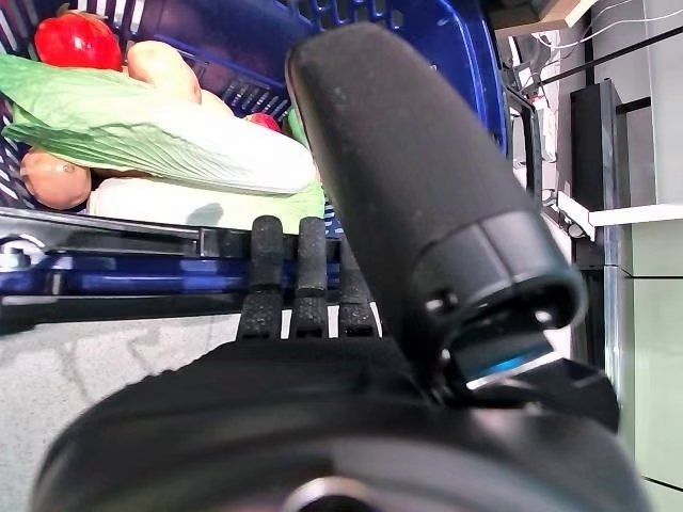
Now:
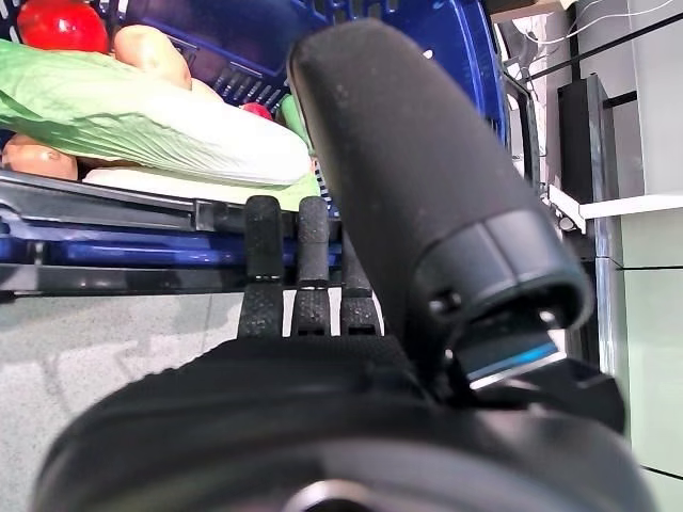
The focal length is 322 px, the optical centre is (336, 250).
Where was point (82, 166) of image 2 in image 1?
[96, 177]
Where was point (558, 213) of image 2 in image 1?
[567, 220]
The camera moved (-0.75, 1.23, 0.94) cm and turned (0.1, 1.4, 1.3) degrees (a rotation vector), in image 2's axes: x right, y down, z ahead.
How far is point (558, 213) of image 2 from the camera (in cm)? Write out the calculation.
Match in image 1: (567, 220)
Lens distortion: small
Corrected for the turn = (567, 220) rotated by (-0.1, -1.4, -1.3) degrees = (555, 216)
Disparity in x = 555 - 558 = -3 px, too small to triangulate
Depth ≈ 138.0 cm
